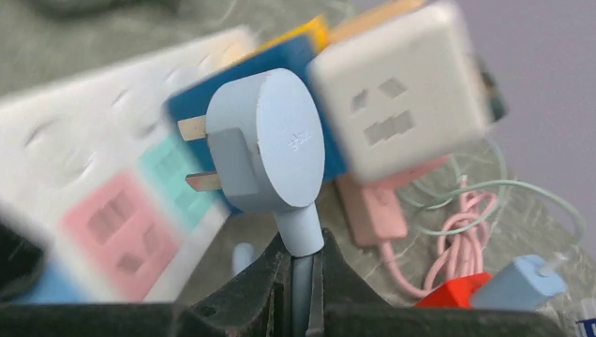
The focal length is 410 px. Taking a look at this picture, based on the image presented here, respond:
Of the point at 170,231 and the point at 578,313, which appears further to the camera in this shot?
the point at 578,313

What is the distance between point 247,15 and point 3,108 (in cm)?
33.1

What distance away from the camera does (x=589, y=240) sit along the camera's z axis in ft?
2.048

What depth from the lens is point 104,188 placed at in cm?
13.1

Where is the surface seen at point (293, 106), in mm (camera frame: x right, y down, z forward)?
(-1, -16, 106)

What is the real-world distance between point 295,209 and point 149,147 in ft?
0.265

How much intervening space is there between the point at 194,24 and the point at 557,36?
0.431 meters

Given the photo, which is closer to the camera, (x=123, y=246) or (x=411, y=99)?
(x=123, y=246)

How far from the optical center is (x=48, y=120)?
123 mm

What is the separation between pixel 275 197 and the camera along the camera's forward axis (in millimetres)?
94

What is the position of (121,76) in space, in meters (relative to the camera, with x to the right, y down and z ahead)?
(-0.067, -0.035, 0.159)

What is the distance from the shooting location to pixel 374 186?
13.46 inches

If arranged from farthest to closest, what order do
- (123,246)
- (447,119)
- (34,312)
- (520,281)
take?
(520,281)
(447,119)
(123,246)
(34,312)

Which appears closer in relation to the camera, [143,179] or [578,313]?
[143,179]

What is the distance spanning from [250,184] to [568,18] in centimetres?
53.8

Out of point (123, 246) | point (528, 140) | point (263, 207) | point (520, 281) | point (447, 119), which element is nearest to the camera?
point (263, 207)

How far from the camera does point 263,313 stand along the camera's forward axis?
7.3 centimetres

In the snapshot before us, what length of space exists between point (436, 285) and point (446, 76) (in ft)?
0.917

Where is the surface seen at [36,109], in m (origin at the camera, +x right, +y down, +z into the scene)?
(-0.075, -0.017, 0.121)

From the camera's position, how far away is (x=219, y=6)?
394mm

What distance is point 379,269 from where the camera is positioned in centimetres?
34.4

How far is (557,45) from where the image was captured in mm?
493

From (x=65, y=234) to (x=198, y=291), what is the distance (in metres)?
0.146
